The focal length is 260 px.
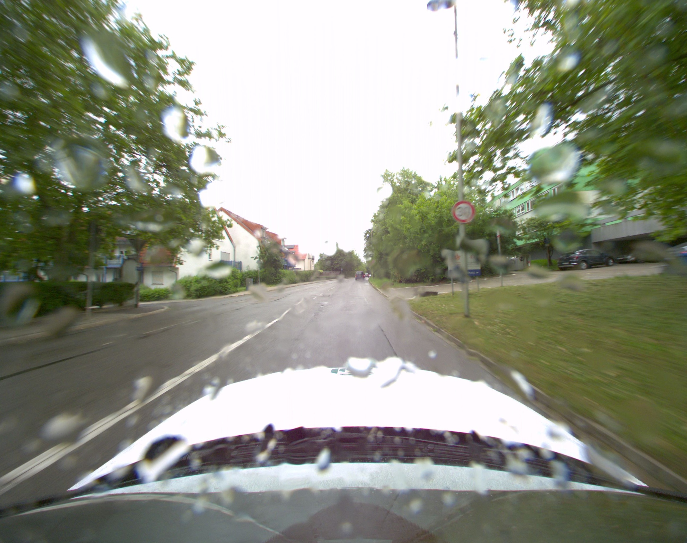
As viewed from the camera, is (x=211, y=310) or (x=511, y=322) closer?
(x=511, y=322)

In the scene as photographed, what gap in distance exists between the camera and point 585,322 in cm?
547

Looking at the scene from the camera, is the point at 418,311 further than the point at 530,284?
No

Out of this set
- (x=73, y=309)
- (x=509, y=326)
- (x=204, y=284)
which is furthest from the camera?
(x=204, y=284)

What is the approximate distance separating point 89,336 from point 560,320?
458 inches

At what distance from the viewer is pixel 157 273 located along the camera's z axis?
2639 centimetres

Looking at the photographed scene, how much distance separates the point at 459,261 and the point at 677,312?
7097mm

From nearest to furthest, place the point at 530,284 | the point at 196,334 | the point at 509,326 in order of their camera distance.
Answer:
1. the point at 509,326
2. the point at 196,334
3. the point at 530,284

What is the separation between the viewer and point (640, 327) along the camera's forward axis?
4829mm

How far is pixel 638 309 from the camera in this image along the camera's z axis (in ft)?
19.7

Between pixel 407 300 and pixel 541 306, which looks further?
pixel 407 300

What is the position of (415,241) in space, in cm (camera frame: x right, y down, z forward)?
(609, -252, 2310)

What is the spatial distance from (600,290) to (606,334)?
587 cm

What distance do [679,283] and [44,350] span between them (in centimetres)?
1748

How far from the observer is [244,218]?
1696 inches

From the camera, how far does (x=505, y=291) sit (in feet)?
37.6

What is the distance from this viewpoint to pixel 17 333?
23.5ft

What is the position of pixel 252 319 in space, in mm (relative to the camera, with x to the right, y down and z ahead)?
(-3168, 1595, 8465)

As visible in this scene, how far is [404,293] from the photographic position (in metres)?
16.6

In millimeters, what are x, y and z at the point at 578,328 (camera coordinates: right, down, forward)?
(4564, 1147, 5086)

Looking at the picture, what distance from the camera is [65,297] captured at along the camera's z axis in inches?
394

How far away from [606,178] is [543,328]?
10.2ft

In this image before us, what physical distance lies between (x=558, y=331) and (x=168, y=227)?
617 inches
